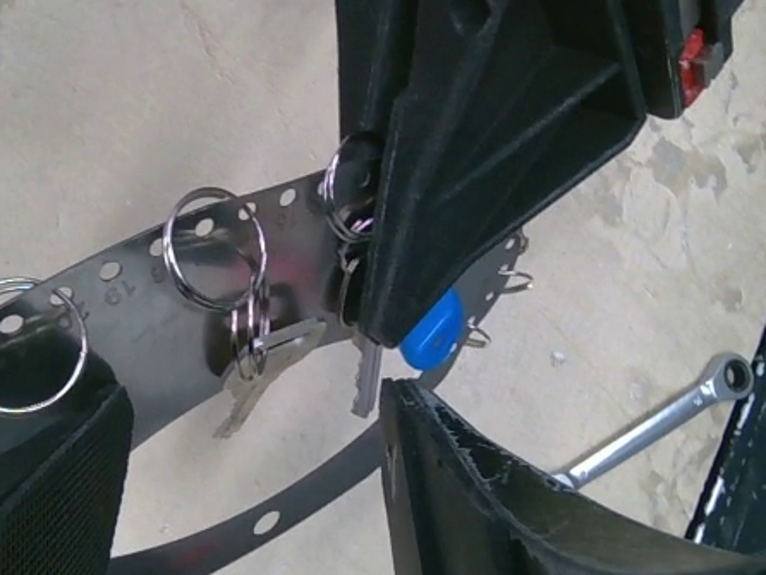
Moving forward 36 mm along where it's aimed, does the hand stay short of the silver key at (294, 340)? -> No
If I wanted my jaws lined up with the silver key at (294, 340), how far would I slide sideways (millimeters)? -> 6 mm right
